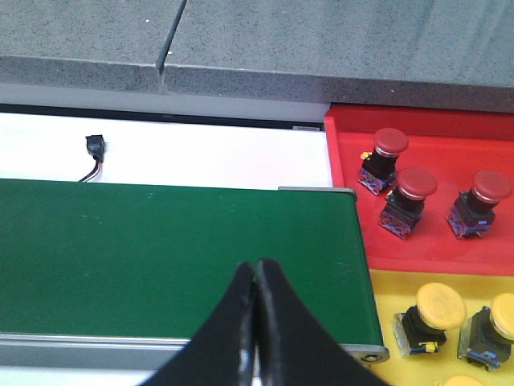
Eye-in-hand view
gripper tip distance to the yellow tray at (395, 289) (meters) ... 0.312
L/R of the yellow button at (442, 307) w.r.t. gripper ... right
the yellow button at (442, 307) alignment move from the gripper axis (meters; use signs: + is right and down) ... 0.139, 0.125
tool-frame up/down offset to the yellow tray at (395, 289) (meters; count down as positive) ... 0.162
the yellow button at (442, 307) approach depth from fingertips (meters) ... 0.156
